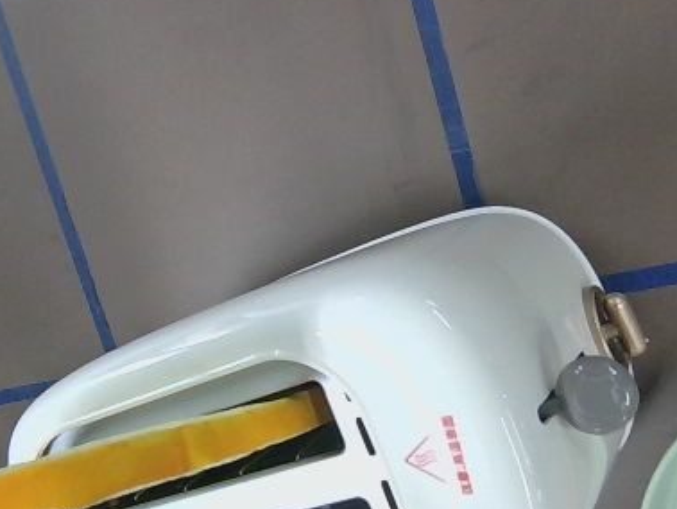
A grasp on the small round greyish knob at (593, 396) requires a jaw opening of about 2.4 centimetres.
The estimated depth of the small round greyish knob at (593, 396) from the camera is 25.0 centimetres.
